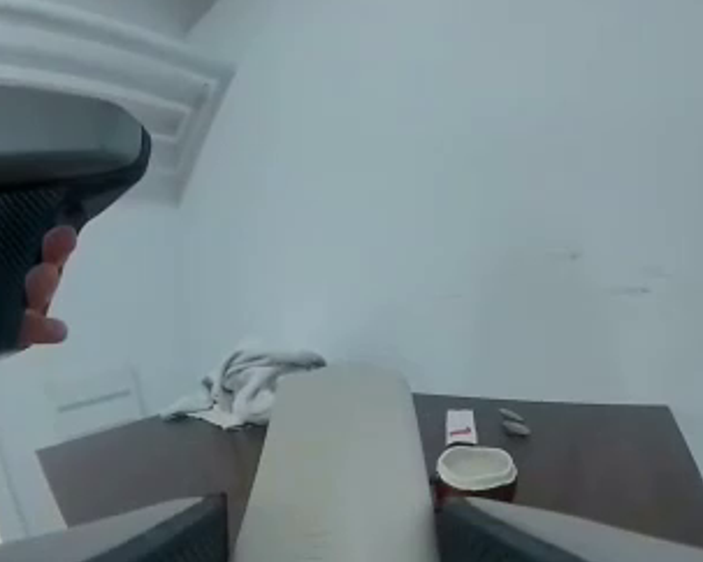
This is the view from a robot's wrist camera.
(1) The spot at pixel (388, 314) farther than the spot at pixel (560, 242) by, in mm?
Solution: 266 mm
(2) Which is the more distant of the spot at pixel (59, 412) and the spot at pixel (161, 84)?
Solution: the spot at pixel (161, 84)
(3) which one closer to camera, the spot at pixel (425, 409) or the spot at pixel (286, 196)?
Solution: the spot at pixel (425, 409)
